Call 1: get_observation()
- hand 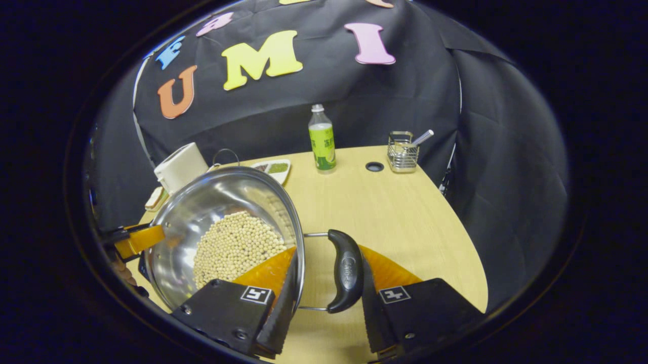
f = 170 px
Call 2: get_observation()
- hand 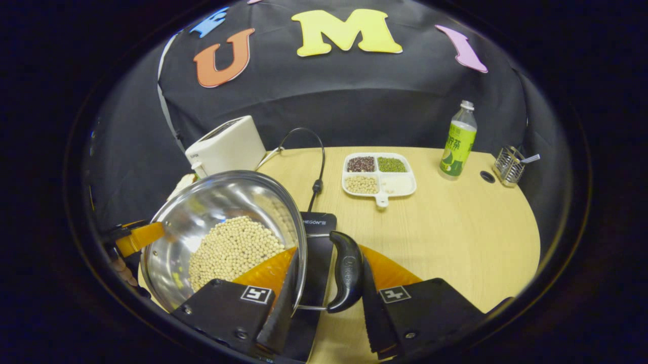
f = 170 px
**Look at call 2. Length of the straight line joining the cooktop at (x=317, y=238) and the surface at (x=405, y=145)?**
Approx. 54.7 cm.

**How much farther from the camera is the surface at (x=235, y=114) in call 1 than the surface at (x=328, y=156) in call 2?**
13.0 cm.

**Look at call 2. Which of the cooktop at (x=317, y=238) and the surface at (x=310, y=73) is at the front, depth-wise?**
The cooktop at (x=317, y=238).

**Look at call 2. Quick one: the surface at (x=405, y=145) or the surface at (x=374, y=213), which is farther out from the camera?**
The surface at (x=405, y=145).

